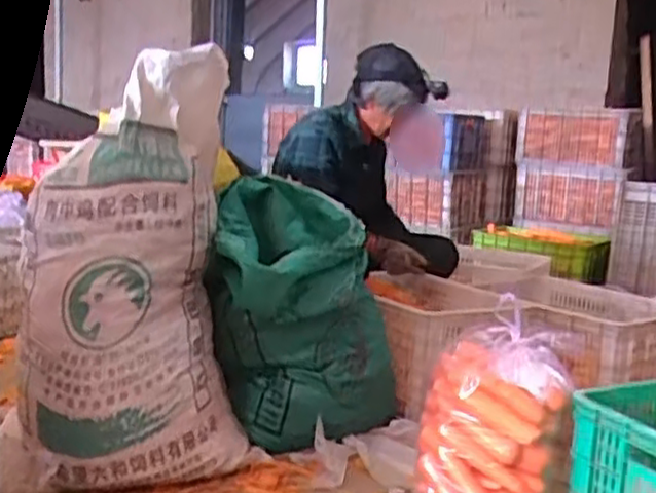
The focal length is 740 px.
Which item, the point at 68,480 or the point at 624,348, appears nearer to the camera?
the point at 68,480

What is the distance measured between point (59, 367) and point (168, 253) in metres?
0.28

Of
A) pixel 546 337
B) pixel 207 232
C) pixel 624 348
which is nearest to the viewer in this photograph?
pixel 546 337

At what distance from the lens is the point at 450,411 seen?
122.4 cm

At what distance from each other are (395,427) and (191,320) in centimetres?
51.3

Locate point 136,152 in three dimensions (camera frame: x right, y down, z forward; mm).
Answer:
(-348, -171, 1346)

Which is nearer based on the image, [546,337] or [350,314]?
[546,337]

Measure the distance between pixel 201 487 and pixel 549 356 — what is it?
68.0 cm

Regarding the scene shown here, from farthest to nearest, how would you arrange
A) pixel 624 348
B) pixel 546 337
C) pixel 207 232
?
pixel 624 348, pixel 207 232, pixel 546 337

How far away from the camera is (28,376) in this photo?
4.313 feet

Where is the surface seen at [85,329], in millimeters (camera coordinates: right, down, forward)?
(-420, 143, 1283)

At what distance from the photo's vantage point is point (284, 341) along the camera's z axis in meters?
1.47

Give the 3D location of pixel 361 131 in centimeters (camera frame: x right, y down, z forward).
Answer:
(10.1, -34.6, 224.3)

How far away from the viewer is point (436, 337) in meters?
1.71

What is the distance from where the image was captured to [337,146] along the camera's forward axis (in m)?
2.13

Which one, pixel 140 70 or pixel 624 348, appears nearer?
pixel 140 70

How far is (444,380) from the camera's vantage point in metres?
1.27

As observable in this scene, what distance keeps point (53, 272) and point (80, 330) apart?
120 millimetres

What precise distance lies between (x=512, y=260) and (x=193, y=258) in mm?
1304

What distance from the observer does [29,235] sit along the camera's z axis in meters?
1.36

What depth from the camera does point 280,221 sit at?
168.3 cm

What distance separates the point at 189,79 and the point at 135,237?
325mm

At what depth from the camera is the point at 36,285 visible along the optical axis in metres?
1.33
